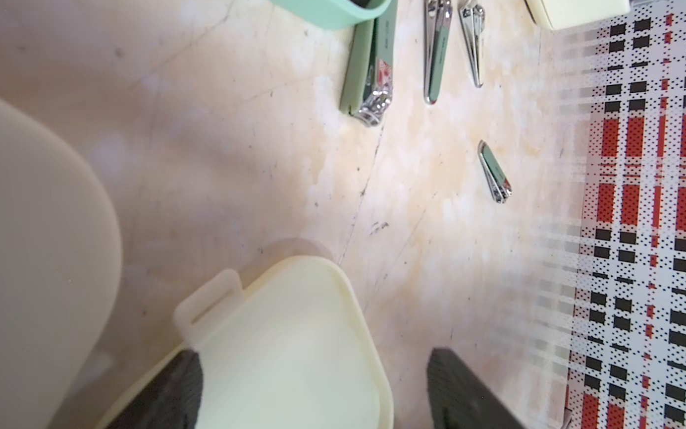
- In terms of distance from the camera, does the spot at (411, 223) exceed the spot at (252, 364)?
- yes
- How far does the mint-handled clipper near (370, 64) lie from the point of view of this shot (cm)?
- roughly 13.6 cm
- How far away from the viewer does the spot at (144, 309) sit (cm)?
- roughly 9.0 cm
- Who's closer to the camera, the spot at (295, 23) or the spot at (302, 376)?
- the spot at (295, 23)
- What's the depth of the spot at (400, 110) in this frame (cm)?
- roughly 17.5 cm
- If I'm looking through this camera, how far away is the spot at (104, 286) (cm)?
- roughly 6.0 cm
- Report the point-to-point distance between the mint-handled clipper near (370, 64) and the spot at (252, 364). Answer in cm.
- roughly 11.7 cm
